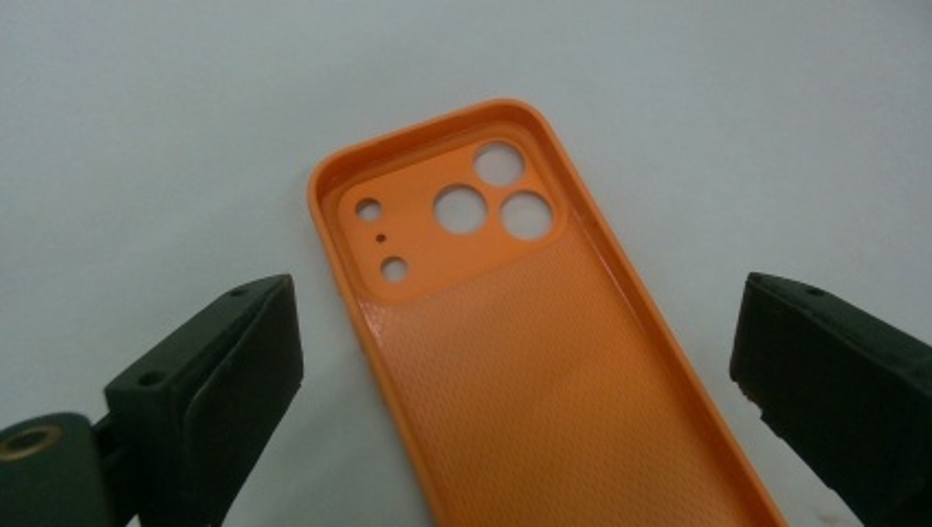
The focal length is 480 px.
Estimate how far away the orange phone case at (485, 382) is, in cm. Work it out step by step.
Physical size ≈ 7.8 cm
Edges: (400, 433), (642, 290)
Apparent size = √((642 - 400)² + (433 - 290)²) = 281 px
Distance = focal length · physical size / apparent size = 480 · 7.8 / 281 = 13.3 cm
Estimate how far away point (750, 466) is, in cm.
12.4
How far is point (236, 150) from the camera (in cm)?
15.1
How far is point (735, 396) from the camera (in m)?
0.137
